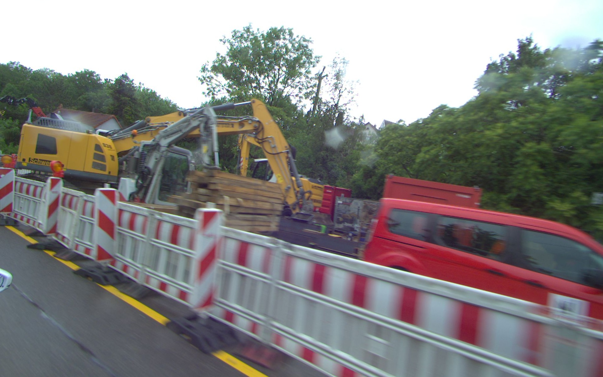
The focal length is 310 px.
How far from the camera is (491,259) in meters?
4.34

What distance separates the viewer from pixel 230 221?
5.38 metres

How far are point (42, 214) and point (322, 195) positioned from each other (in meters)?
10.9

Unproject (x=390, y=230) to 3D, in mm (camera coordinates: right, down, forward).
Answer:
(1474, 544, 5203)

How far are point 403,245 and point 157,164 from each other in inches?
239

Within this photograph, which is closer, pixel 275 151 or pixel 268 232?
pixel 268 232

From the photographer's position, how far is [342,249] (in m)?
8.01

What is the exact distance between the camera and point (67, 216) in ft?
18.8

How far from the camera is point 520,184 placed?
1080 cm

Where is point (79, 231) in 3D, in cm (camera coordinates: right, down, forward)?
(-381, 57, 529)

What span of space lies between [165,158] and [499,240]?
23.3ft

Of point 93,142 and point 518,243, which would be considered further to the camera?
point 93,142

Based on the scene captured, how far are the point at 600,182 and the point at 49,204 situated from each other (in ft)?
54.5

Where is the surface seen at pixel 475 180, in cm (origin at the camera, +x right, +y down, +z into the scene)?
(787, -72, 1411)

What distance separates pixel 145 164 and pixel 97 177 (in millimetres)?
4345

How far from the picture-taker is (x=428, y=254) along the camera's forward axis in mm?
4758

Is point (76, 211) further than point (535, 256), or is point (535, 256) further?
point (76, 211)

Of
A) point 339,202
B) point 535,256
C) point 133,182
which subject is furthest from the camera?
point 339,202

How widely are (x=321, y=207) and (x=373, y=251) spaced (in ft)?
32.9

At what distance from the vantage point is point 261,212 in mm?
6121

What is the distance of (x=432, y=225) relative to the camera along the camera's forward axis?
16.1 feet

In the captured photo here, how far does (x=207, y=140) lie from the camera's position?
23.3 feet

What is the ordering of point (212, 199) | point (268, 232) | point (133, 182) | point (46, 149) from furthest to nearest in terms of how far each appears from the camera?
point (46, 149) → point (133, 182) → point (268, 232) → point (212, 199)
